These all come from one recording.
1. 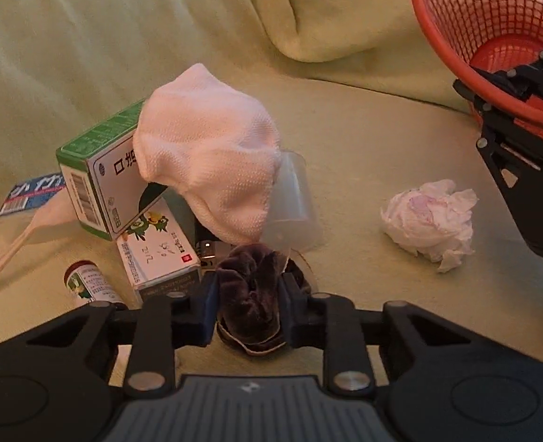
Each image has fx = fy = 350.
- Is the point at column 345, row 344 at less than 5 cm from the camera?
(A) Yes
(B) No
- B
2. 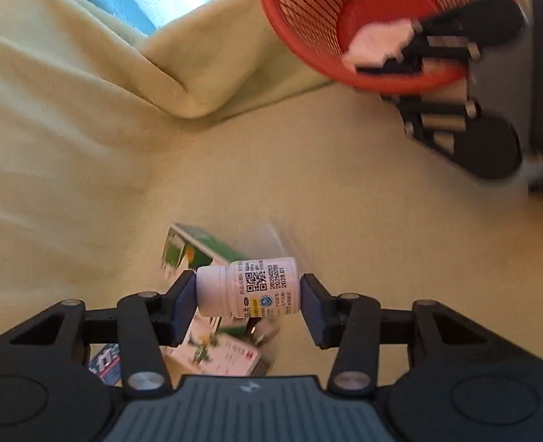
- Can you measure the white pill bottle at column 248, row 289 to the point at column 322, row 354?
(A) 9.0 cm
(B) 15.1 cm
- B
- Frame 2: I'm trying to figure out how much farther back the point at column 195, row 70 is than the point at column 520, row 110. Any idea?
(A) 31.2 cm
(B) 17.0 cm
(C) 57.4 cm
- A
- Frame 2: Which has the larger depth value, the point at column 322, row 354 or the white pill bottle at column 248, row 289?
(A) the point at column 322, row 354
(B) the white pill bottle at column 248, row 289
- A
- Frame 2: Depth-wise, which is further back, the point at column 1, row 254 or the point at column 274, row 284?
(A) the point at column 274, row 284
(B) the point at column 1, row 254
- B
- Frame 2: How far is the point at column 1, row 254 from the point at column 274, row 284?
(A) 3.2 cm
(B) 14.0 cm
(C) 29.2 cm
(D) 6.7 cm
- C
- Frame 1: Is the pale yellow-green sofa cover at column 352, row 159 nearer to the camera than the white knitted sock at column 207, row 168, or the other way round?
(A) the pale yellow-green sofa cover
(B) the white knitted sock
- B
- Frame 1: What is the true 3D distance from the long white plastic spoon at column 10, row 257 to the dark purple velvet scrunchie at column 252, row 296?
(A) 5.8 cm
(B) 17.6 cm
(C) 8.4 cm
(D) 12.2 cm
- B
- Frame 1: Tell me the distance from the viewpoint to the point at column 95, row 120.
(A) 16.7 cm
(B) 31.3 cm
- B
